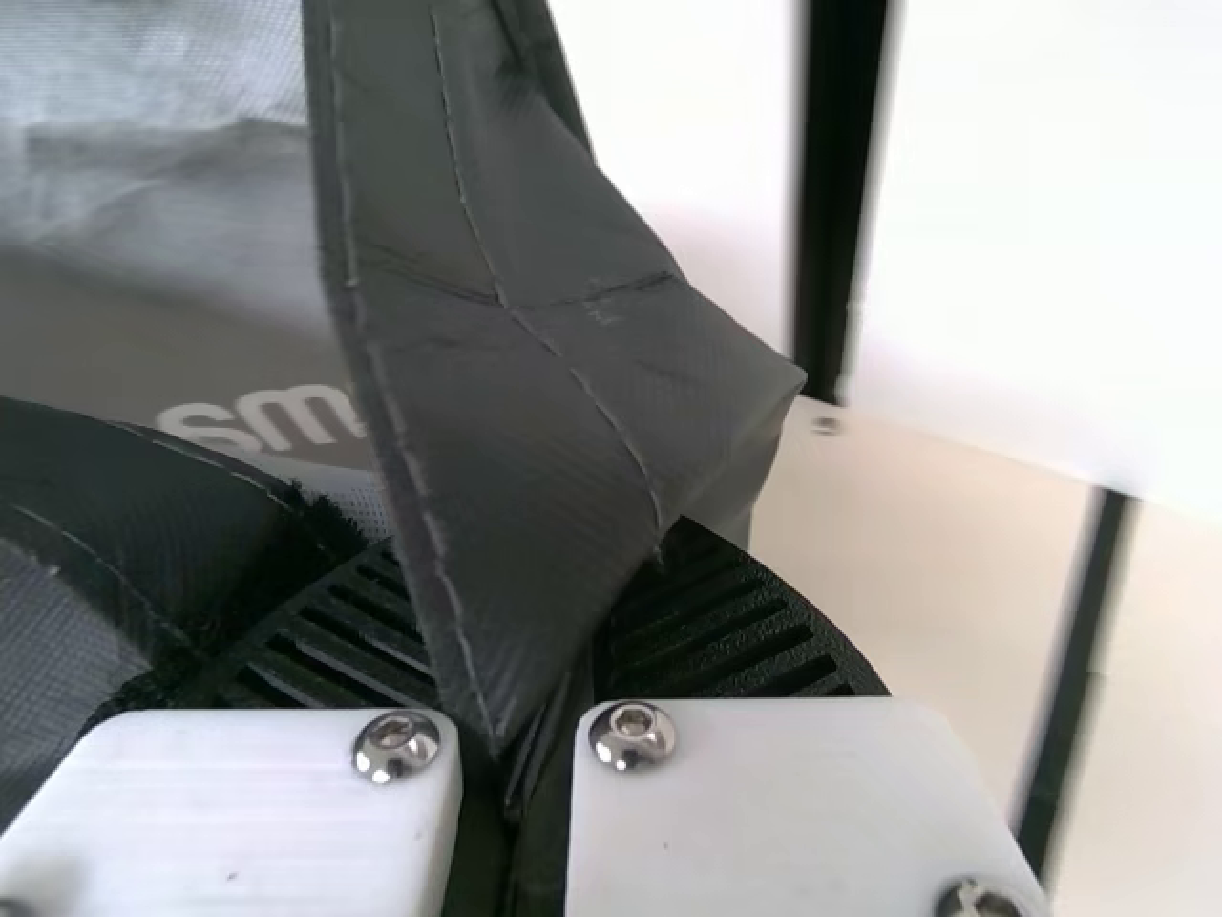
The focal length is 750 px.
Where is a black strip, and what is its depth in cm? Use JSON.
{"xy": [833, 234], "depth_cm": 39.9}
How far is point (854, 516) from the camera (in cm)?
45.2
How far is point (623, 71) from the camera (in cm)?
38.5
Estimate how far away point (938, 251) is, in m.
0.376
